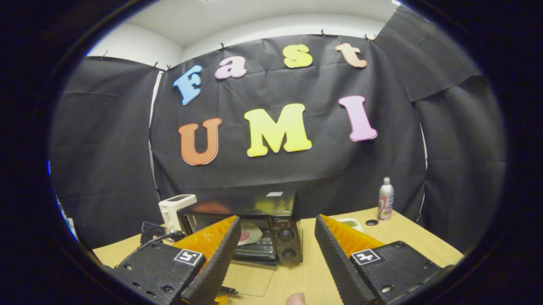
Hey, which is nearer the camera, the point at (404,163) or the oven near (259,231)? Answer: The oven near (259,231).
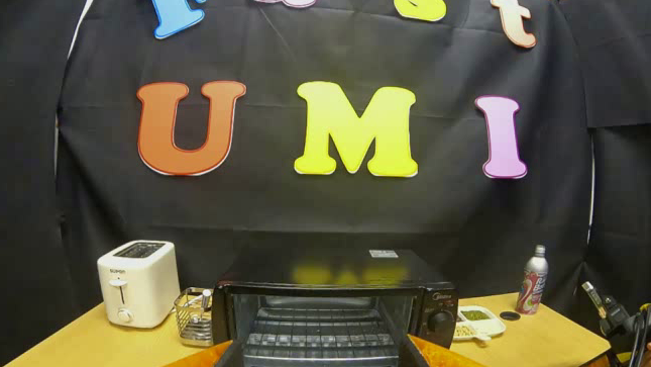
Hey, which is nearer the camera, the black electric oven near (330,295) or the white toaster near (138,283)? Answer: The black electric oven.
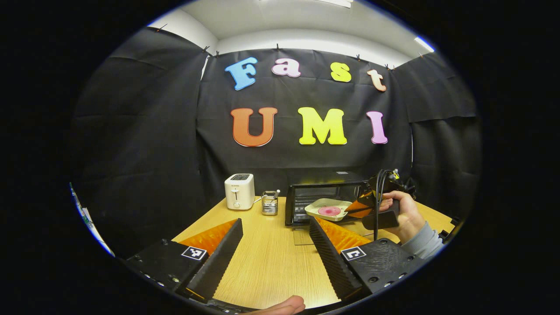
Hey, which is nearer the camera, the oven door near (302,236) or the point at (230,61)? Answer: The oven door near (302,236).
